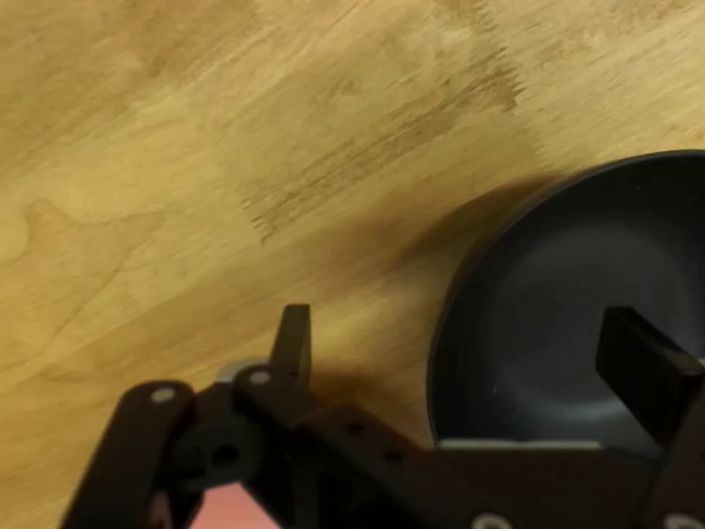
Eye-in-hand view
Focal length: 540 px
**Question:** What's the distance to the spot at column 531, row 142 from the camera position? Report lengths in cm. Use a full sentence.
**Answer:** The spot at column 531, row 142 is at a depth of 24.9 cm.

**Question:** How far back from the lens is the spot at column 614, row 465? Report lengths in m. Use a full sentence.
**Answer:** In this image, the depth of the spot at column 614, row 465 is roughly 0.092 m.

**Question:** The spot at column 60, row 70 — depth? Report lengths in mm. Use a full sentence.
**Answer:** In this image, the depth of the spot at column 60, row 70 is roughly 242 mm.

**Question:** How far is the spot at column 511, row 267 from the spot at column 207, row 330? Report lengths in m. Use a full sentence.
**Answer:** A string stretched from the spot at column 511, row 267 to the spot at column 207, row 330 would measure 0.154 m.

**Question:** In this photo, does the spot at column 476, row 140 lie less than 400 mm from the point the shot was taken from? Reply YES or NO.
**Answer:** YES

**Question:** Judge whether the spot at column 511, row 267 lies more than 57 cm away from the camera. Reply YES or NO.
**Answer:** NO

